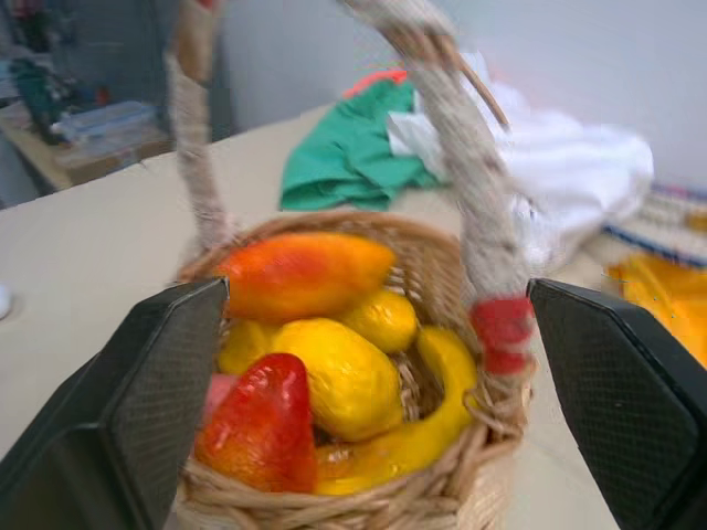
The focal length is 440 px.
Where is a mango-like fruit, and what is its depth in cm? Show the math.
Location: (291, 276)
Opposite edges: (299, 233), (312, 316)
Span in the image = sqrt((312 - 299)^2 + (316 - 233)^2) = 84 px
Real span: about 4.7 cm
Distance from the camera = focal length * real span / span in the image = 440 * 4.7 / 84 = 24.6 cm
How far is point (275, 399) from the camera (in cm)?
18.0
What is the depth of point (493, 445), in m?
0.16
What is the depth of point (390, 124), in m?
0.57
